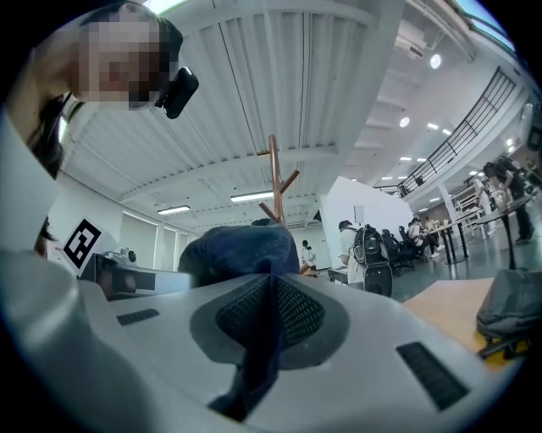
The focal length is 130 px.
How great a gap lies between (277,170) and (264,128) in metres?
1.643

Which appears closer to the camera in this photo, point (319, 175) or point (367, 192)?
point (319, 175)

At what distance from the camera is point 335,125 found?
164.6 centimetres

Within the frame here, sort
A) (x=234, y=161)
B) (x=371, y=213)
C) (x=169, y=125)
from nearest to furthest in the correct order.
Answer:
(x=169, y=125)
(x=234, y=161)
(x=371, y=213)

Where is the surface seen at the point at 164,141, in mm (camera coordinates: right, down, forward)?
(-1757, -1174, 1552)

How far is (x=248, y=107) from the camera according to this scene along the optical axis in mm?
1357

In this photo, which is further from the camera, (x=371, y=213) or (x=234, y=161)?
(x=371, y=213)

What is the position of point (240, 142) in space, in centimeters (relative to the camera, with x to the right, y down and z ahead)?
(-51.3, -115.7, 189.2)

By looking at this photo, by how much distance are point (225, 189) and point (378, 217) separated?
4717 mm

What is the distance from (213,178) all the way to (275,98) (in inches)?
81.30

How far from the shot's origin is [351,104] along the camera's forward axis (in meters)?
1.222

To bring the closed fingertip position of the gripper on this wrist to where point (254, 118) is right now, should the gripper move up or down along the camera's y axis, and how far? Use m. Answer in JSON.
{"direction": "up", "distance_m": 1.362}

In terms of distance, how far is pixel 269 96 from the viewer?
124.6cm

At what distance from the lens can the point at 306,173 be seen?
2.849 metres

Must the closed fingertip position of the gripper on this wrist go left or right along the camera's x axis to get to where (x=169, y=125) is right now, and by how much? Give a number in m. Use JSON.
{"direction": "left", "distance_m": 1.481}

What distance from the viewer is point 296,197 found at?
12.985 ft

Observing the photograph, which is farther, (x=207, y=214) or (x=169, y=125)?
(x=207, y=214)

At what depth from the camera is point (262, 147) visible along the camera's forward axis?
2028 millimetres

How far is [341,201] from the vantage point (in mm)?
3415

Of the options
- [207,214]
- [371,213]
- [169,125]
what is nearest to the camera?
[169,125]

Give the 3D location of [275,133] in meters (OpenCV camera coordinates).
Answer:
(0.048, -1.241, 1.782)

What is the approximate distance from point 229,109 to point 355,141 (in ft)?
6.006

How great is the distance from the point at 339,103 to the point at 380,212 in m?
3.823

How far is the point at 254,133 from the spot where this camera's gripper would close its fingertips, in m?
2.093

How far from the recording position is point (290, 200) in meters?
3.986

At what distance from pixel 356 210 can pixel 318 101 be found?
2.384m

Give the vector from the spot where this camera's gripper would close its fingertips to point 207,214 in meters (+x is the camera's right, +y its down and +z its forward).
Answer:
(-2.342, -0.021, 4.189)
